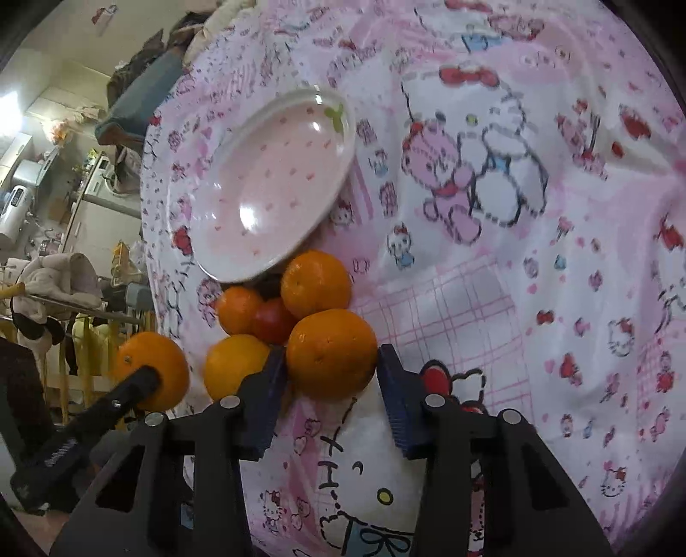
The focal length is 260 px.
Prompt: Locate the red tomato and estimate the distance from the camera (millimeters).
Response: (x=274, y=321), 163 millimeters

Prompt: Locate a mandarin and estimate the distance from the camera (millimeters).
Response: (x=331, y=360), 101 millimeters

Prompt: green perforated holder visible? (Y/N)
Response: N

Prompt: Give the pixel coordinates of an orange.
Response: (x=233, y=368)

